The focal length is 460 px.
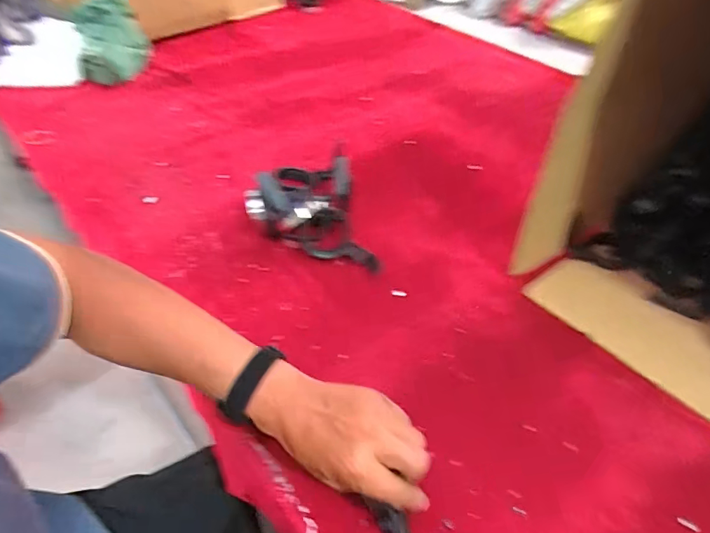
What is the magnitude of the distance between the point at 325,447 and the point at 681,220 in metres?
0.66

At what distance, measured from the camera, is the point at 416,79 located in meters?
1.54

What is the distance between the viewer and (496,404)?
1.724ft

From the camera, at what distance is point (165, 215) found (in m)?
0.77

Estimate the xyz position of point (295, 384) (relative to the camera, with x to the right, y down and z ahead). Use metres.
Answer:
(-0.054, 0.108, 0.406)

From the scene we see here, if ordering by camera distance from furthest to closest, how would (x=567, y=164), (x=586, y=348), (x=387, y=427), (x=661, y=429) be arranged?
(x=567, y=164) > (x=586, y=348) > (x=661, y=429) > (x=387, y=427)

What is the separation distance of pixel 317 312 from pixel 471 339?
204 mm

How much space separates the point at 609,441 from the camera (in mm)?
492

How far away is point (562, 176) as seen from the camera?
828mm

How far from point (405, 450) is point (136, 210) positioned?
629 millimetres

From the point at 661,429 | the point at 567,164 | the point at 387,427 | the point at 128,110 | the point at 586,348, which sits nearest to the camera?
the point at 387,427

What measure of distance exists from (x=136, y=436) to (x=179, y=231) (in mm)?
849

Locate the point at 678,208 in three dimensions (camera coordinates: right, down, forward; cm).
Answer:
(49.4, -8.5, 73.3)

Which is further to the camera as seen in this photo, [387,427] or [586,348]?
[586,348]

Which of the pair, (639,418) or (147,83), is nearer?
(639,418)

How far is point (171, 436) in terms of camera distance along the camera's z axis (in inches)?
50.69

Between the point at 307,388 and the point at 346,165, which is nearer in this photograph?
the point at 307,388

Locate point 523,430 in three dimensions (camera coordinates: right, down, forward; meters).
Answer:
(0.188, 0.186, 0.503)

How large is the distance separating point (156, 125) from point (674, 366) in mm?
1067

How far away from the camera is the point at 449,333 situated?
1.943 feet

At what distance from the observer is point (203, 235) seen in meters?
0.74

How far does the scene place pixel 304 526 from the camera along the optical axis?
40.7 cm

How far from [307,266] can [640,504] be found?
49.2 cm
